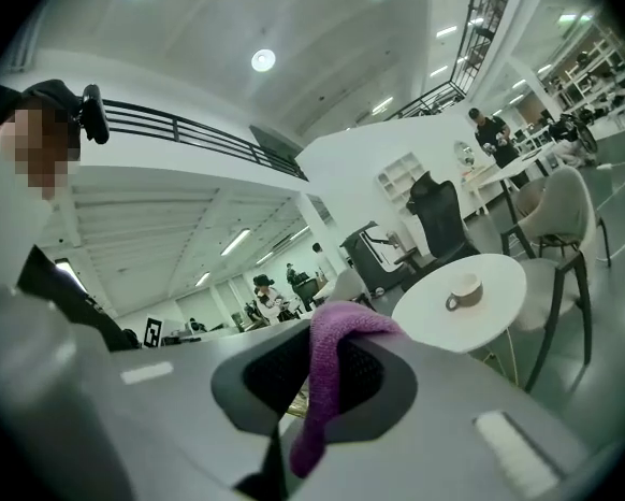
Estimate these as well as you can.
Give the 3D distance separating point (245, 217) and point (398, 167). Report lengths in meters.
3.53 m
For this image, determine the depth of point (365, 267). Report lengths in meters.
2.61 m
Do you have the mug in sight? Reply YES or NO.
YES
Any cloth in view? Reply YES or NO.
YES
